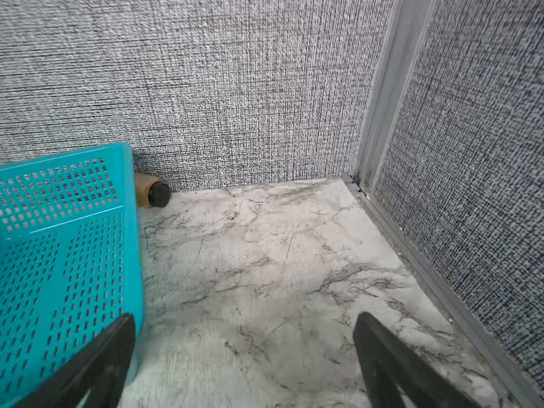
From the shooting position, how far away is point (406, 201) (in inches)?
16.02

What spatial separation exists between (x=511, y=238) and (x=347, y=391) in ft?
0.750

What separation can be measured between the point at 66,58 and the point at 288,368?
18.66 inches

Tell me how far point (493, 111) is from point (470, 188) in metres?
0.083

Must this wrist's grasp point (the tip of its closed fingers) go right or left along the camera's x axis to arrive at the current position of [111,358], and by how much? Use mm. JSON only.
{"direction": "left", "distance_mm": 46}

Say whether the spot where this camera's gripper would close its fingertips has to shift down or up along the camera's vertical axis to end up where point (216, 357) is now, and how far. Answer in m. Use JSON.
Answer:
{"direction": "down", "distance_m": 0.094}

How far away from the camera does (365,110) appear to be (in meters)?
0.426

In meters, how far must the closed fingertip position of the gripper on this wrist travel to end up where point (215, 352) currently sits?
0.166

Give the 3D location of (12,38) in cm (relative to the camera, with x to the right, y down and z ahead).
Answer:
(-36.4, -21.7, 27.2)

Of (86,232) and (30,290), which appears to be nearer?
(30,290)

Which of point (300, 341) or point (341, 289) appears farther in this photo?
point (341, 289)

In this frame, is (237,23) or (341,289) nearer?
(341,289)

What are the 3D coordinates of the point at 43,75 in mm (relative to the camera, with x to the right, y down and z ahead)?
(-348, -182, 302)

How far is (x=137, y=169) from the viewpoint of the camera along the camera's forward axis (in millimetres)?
405

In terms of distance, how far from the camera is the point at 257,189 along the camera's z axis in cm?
43.6

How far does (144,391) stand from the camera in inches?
7.87

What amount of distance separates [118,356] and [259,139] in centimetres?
37.6

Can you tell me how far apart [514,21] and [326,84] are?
0.202 metres

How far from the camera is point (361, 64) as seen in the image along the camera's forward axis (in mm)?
380

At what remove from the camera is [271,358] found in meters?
0.227

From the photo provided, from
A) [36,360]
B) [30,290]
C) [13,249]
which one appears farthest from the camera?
[13,249]

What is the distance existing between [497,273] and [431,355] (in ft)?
0.424

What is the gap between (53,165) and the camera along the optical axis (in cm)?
29.8

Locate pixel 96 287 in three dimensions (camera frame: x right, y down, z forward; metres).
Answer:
(-0.226, 0.100, 0.269)

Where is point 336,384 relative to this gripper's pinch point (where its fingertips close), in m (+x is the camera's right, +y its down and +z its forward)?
(0.067, 0.102, 0.120)

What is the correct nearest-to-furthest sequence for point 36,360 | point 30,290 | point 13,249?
point 36,360, point 30,290, point 13,249

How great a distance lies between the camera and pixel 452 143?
322 millimetres
